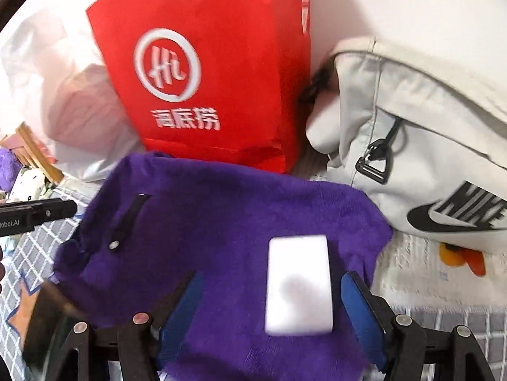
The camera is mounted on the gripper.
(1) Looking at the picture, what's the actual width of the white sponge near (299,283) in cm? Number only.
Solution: 5.0
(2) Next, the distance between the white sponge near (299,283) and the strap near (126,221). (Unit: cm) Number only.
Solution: 23.3
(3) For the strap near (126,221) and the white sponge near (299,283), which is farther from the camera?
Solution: strap
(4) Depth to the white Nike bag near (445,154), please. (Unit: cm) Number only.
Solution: 14.2
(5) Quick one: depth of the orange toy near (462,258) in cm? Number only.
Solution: 19.7
